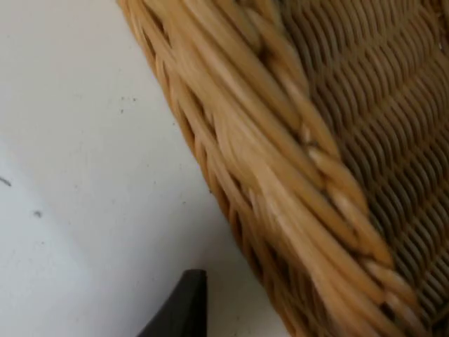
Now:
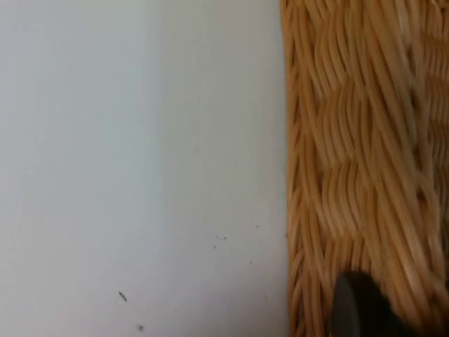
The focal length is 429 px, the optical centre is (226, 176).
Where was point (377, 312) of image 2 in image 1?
on the gripper
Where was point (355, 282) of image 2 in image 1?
on the gripper
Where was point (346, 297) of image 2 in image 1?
on the gripper
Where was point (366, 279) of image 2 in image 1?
on the gripper
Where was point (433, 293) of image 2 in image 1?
on the gripper
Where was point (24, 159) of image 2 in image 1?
out of view
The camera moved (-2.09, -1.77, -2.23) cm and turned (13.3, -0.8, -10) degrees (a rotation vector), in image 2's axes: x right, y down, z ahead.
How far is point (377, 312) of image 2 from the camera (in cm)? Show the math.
In image 1: it moves with the camera, so can't triangulate
Estimated depth ≈ 9.1 cm
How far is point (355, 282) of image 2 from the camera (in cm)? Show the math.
In image 1: it moves with the camera, so can't triangulate
Estimated depth ≈ 10.7 cm
